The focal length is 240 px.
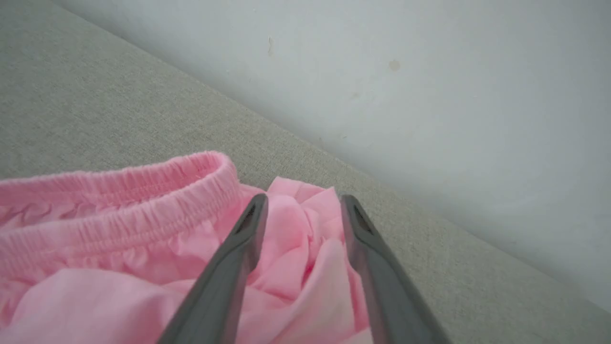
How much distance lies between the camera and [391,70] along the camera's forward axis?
0.702 feet

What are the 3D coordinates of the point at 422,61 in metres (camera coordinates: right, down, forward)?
(0.101, -0.093, 0.198)

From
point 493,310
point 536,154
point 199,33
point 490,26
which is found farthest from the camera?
point 199,33

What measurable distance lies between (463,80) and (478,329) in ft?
0.66

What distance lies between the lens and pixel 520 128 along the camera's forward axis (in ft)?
0.67

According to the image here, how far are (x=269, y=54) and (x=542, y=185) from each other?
317 millimetres

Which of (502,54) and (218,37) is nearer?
(502,54)

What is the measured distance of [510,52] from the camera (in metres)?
0.17

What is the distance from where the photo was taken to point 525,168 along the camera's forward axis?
232 mm

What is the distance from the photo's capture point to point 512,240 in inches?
12.42

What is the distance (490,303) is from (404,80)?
0.20m

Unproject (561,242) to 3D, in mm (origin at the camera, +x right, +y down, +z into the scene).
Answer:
(328, 90, 284)

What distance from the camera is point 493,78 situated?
18.5cm

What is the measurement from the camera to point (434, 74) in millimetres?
201

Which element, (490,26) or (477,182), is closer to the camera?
(490,26)

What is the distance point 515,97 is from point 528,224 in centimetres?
19.2

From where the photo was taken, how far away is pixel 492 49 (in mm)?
170

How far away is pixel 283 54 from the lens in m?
0.24

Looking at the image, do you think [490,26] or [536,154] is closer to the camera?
[490,26]

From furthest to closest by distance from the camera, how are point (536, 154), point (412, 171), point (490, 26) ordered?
point (412, 171) → point (536, 154) → point (490, 26)

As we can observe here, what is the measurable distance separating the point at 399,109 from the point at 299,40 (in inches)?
4.74

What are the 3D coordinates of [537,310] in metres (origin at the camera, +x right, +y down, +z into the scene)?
(0.216, 0.128, 0.205)

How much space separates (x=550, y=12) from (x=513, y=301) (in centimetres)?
22.5
